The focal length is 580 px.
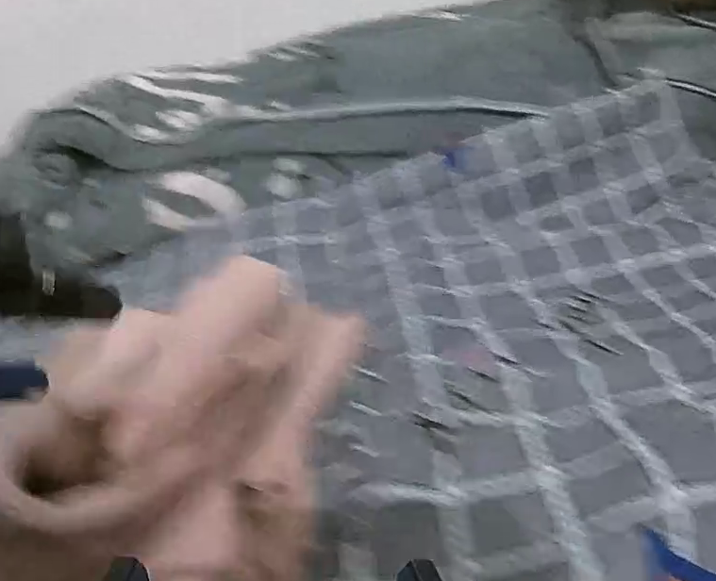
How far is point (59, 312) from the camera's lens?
6.33 inches

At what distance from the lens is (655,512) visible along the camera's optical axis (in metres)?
0.184

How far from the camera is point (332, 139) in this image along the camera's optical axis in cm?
55.6

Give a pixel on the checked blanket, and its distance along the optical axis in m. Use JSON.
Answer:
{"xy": [545, 311], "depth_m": 0.358}

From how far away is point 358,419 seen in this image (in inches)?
11.14

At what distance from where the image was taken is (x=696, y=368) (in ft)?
0.894

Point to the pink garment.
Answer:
[168, 443]

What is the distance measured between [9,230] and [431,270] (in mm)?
317

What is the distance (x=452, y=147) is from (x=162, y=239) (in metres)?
0.301

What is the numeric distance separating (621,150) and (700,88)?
0.357 ft

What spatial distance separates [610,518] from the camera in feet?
0.616

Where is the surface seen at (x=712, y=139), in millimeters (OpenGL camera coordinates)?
(320, 154, -446)

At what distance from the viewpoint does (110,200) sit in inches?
22.81

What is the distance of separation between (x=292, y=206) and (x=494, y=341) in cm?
28.1

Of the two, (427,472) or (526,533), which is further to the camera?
(427,472)

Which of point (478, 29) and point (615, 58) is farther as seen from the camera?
point (478, 29)

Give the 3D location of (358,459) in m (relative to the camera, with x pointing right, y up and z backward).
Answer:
(0.001, -0.075, -0.252)

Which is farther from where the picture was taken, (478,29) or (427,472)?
(478,29)

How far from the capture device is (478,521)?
0.208m
